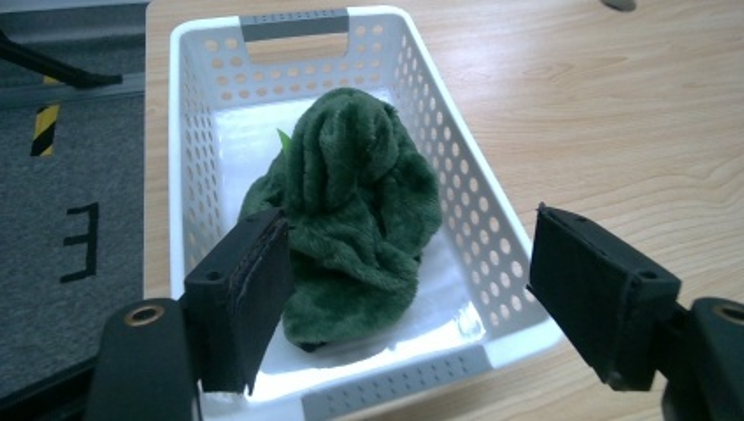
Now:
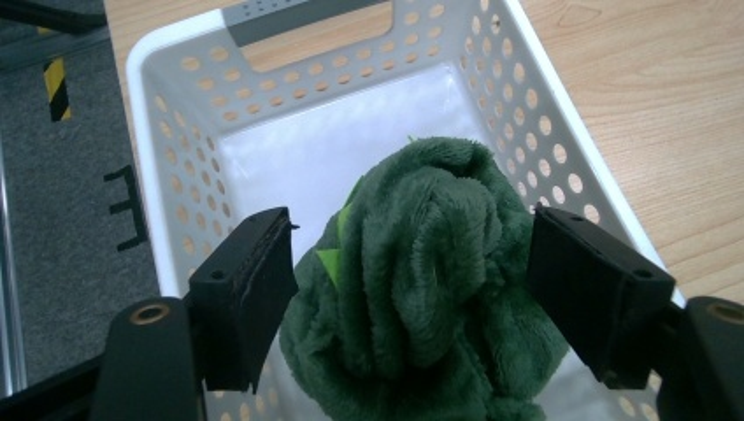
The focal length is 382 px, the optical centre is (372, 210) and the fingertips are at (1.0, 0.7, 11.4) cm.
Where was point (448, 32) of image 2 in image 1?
[384, 65]
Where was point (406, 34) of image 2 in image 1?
[355, 60]
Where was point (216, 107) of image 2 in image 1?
[219, 85]
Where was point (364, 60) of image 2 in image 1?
[326, 73]
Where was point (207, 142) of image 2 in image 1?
[207, 114]
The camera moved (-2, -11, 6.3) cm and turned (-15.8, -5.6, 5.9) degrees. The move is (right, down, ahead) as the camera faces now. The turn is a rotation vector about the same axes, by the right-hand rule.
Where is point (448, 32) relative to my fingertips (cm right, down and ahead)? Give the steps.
Same point in image 1: (384, 65)
Lens distortion: small
Without the rotation = (384, 65) rotated by (15.8, 5.6, -5.9) degrees = (403, -78)
Shift in y = -78 - 32 = -110 px
Pixels from centre = -78 - 210 = -288 px
Depth = (focal length · move down - pixels from centre · move ahead) / shift = (382 · (-11) - (-288) · 6.3) / (-110) = (-4202 - (-1814.4)) / (-110) = -2387.6 / (-110) = 21.7 cm
Right of the camera = (x - centre x) · depth / focal length = (448 - 372) · 21.7 / 382 = 4.3 cm
Down from the camera = (y - centre y) · depth / focal length = (32 - 210) · 21.7 / 382 = -10.1 cm
From the fingertips = (right, down, depth) - fingertips = (4.3, -10.1, 21.7) - (1.0, 0.7, 11.4) = (3.3, -10.8, 10.3) cm
Between the fingers? no
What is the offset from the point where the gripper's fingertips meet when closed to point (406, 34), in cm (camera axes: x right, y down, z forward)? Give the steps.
Same point in image 1: (355, 60)
Lens distortion: small
Without the rotation = (355, 60) rotated by (15.8, 5.6, -5.9) degrees = (369, -79)
Shift in y = -79 - 34 = -113 px
Pixels from centre = -79 - 210 = -289 px
Depth = (focal length · move down - pixels from centre · move ahead) / shift = (382 · (-11) - (-289) · 6.3) / (-113) = (-4202 - (-1820.7)) / (-113) = -2381.3 / (-113) = 21.1 cm
Right of the camera = (x - centre x) · depth / focal length = (406 - 372) · 21.1 / 382 = 1.9 cm
Down from the camera = (y - centre y) · depth / focal length = (34 - 210) · 21.1 / 382 = -9.7 cm
From the fingertips = (right, down, depth) - fingertips = (1.9, -9.7, 21.1) - (1.0, 0.7, 11.4) = (0.9, -10.4, 9.7) cm
Between the fingers? no
